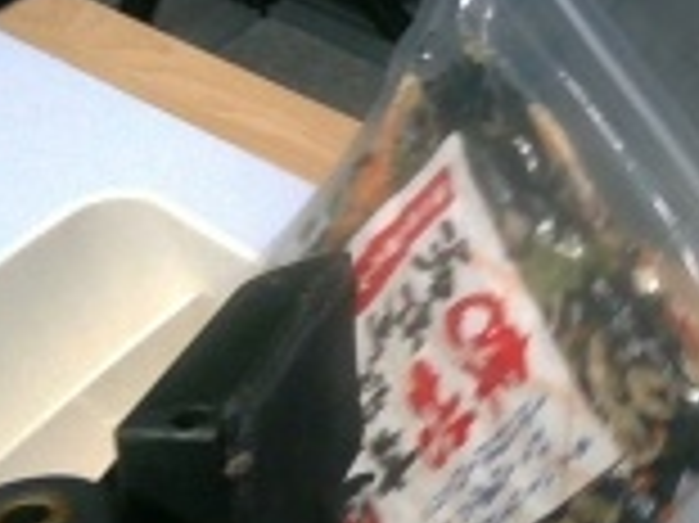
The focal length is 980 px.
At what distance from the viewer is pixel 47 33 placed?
25.02 inches

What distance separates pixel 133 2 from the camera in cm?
157.1

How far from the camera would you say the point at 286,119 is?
22.05 inches

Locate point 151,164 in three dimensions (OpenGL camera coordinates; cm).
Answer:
(-9.6, 4.8, -52.0)

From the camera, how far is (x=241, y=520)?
0.240 ft

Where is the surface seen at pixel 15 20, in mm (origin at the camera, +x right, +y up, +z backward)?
(-198, 147, -648)

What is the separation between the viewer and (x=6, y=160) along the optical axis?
1.749 ft

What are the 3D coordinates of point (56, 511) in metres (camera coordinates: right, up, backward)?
(-0.020, -0.018, -0.073)

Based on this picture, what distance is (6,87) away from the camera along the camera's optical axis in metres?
0.573

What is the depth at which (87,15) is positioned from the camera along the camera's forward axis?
2.117ft

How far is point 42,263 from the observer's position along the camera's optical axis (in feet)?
1.192

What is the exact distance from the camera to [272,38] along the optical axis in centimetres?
165.2
